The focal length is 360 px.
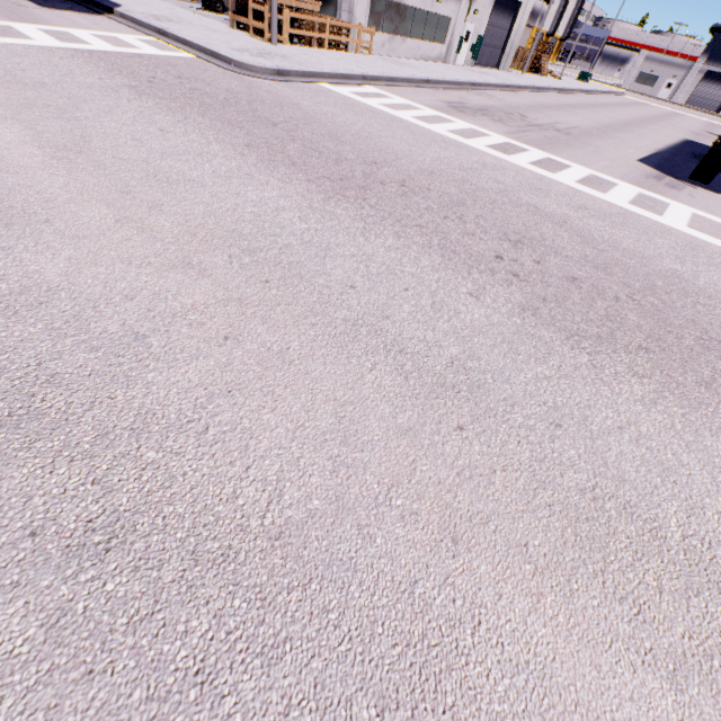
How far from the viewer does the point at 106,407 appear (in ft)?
8.41

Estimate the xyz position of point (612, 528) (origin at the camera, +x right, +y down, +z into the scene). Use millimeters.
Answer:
(1836, 1228, 2629)

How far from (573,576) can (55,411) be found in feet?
11.9

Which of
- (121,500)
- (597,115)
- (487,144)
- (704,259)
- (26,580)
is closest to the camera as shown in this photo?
(26,580)

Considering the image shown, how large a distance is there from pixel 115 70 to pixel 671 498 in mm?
13484

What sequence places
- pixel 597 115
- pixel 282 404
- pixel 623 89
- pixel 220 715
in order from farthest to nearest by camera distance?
pixel 623 89 > pixel 597 115 > pixel 282 404 > pixel 220 715

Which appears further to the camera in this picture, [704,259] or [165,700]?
[704,259]

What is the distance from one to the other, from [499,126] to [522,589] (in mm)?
15806

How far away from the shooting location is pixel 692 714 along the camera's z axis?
1938 millimetres

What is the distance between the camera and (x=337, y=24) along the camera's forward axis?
17922 mm

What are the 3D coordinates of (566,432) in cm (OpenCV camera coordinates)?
(184, 64, 322)

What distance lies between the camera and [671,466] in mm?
3162

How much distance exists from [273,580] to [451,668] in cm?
104

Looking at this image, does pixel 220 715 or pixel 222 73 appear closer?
pixel 220 715

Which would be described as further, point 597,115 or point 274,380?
point 597,115

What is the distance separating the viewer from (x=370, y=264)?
465cm

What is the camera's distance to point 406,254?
503 cm

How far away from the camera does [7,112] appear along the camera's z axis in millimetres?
5922

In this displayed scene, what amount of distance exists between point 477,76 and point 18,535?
102 feet

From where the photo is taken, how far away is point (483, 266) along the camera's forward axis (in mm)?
5203

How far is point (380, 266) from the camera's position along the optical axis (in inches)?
183

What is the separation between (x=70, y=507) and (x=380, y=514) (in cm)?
184

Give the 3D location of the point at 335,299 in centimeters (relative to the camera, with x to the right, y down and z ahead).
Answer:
(-28, -68, 398)
